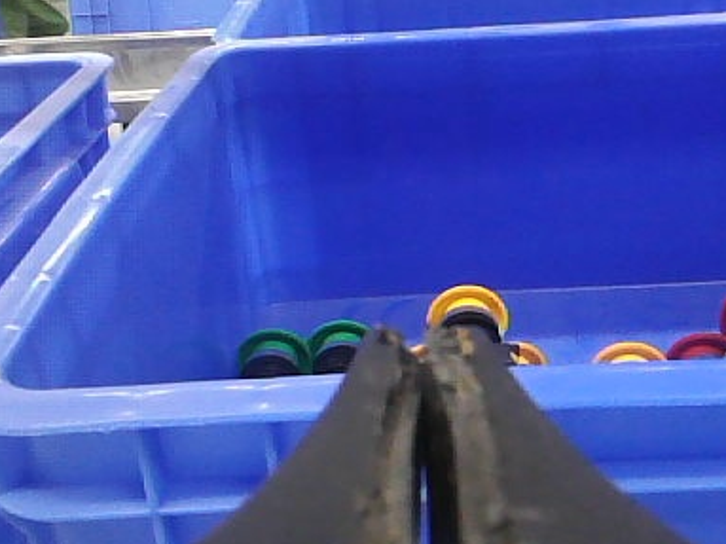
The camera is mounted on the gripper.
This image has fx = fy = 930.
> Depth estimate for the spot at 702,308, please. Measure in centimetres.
roughly 51.9 centimetres
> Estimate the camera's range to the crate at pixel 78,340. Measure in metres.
roughly 0.286 metres
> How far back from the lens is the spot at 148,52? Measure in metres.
roughly 1.089 metres
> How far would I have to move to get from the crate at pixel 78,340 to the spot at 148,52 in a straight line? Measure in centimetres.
roughly 86.5 centimetres
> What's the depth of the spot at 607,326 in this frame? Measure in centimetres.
roughly 51.1 centimetres
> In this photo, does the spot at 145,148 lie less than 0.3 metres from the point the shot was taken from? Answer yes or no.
no
